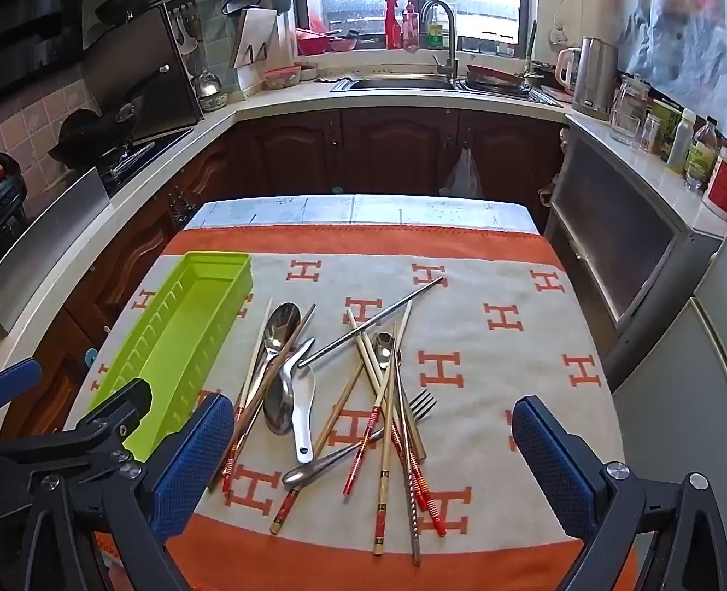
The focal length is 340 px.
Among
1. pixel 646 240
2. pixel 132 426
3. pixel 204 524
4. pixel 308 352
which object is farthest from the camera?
pixel 646 240

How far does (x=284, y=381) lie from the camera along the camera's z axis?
1.043ft

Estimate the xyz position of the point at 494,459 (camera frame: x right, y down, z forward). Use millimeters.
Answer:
(121, 152, 269)

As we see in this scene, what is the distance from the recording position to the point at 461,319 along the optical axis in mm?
392

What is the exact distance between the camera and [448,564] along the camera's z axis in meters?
0.204

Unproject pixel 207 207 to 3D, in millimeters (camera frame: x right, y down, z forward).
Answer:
(-337, -191, 652)

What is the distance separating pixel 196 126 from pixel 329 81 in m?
0.571

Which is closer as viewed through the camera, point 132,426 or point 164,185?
point 132,426

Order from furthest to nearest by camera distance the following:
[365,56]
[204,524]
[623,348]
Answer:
[365,56] > [623,348] > [204,524]

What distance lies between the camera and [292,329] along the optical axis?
376 millimetres

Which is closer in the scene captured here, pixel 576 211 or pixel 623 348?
pixel 623 348

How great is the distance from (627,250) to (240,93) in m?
1.320

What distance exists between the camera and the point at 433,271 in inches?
17.87

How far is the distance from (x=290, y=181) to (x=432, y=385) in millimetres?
973

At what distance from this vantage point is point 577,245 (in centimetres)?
81.2

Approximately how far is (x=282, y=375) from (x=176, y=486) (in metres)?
0.258

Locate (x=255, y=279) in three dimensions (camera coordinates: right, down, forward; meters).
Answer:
(-0.155, -0.023, 0.465)

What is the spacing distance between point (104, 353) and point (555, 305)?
64.3 centimetres

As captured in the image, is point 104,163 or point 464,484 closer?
point 464,484

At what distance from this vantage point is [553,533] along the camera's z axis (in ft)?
0.675

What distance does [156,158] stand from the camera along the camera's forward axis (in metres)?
0.679

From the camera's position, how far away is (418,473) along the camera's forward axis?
0.263m

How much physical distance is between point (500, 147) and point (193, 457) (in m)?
1.125
